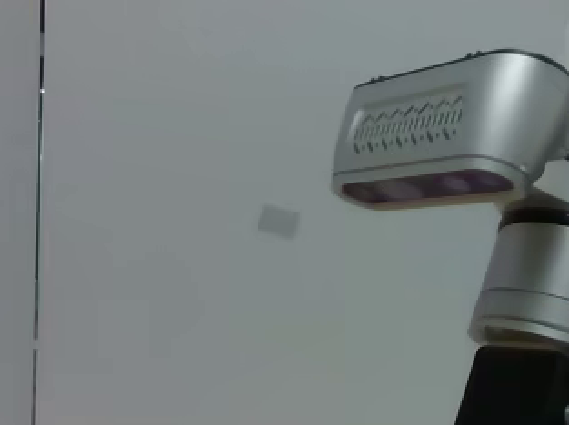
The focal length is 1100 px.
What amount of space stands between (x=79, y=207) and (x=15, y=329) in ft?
0.356

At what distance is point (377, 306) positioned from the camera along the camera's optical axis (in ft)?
2.671

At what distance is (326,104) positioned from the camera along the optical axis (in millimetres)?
831

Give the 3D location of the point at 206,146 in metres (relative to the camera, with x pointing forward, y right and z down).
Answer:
(0.851, -0.060, -0.051)

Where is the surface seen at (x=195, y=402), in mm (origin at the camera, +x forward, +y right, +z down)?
(843, -68, 146)

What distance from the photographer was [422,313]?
806 mm

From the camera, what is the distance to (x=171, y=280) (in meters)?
0.852

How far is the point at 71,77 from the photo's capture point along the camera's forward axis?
0.878 meters

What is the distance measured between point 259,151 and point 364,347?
168mm

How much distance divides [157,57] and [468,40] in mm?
235

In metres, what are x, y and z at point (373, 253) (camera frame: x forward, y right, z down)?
(0.817, 0.065, 0.030)

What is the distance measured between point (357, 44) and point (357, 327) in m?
0.209

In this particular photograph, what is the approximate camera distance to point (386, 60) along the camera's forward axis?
0.822 metres

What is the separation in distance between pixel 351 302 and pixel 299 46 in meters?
0.195

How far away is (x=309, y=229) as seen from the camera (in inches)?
32.64

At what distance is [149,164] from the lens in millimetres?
861

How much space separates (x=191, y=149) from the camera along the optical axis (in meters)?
0.854

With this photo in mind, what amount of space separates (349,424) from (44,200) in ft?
0.982
